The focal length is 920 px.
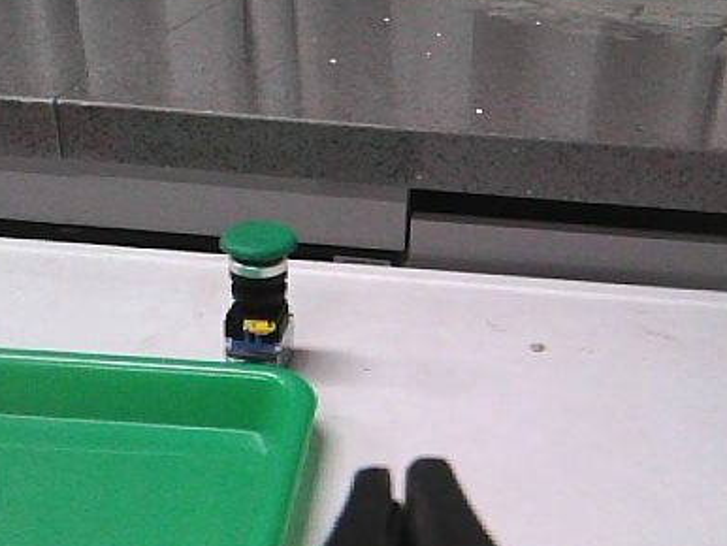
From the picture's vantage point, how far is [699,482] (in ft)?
1.359

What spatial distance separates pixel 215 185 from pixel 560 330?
24.1 cm

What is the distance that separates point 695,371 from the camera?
0.499 m

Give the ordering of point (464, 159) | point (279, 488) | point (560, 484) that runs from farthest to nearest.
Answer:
point (464, 159)
point (560, 484)
point (279, 488)

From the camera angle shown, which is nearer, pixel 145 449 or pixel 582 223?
pixel 145 449

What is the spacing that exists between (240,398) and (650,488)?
0.637 ft

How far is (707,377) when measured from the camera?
0.494 m

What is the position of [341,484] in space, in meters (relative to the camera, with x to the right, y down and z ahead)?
(-0.010, 0.094, 0.409)

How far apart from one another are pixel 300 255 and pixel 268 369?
0.191 meters

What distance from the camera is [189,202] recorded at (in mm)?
616

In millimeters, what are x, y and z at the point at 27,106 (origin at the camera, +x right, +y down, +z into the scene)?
(-211, -105, 596)

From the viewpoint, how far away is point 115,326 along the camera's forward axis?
20.95 inches

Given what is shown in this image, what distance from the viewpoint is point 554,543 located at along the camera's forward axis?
0.379 m

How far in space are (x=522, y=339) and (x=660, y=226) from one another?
0.137 m

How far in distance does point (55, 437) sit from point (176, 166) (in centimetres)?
21.7

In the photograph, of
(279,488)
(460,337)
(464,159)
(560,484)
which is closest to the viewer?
(279,488)

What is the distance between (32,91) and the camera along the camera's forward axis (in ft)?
2.002

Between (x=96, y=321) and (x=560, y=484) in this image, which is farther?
(x=96, y=321)

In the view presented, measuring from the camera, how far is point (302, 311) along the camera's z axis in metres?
0.555

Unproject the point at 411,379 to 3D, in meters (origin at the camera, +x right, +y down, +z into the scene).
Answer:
(0.026, 0.057, 0.490)

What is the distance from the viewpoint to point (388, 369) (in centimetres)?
49.7

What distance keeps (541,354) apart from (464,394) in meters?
0.062

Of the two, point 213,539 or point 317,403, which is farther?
point 317,403
